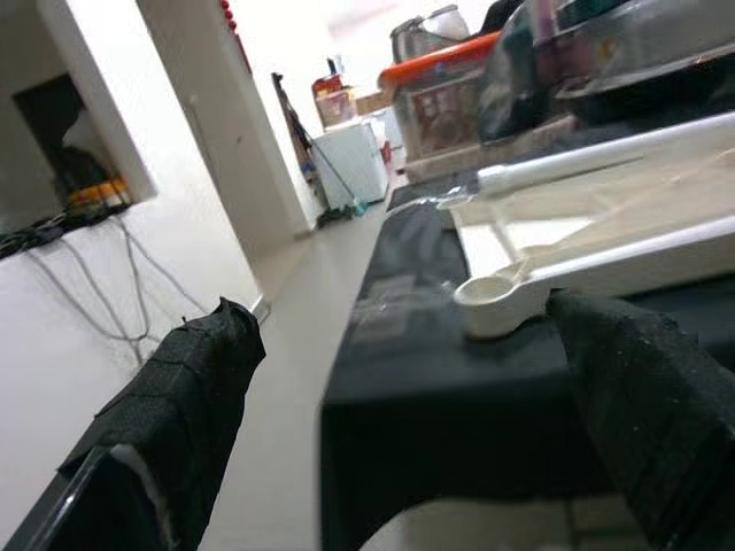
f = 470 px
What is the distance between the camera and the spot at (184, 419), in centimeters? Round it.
The depth is 7 centimeters.
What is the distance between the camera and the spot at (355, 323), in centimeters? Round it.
The depth is 49 centimeters.
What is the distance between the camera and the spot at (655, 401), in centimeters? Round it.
The depth is 7 centimeters.
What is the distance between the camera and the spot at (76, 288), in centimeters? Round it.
The depth is 144 centimeters.
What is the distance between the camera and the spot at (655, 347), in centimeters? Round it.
The depth is 7 centimeters.
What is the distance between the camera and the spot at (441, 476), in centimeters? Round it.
The depth is 32 centimeters.
